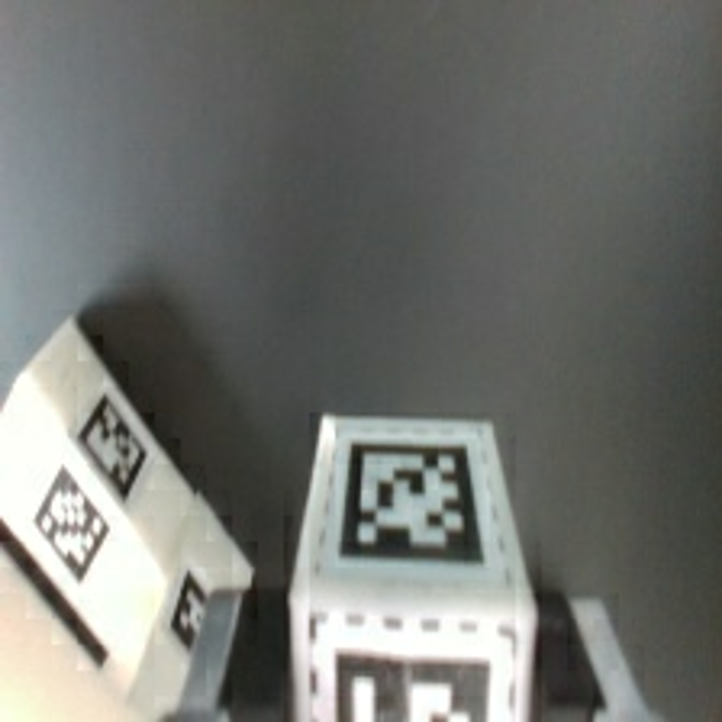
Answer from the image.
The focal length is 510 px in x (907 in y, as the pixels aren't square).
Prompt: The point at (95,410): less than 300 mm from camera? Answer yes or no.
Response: yes

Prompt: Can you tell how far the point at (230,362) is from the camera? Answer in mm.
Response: 200

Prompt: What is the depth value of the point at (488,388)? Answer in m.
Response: 0.207

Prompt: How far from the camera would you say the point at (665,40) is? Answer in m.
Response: 0.186

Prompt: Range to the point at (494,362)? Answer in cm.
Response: 20.5

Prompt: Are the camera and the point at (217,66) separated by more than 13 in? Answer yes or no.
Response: no

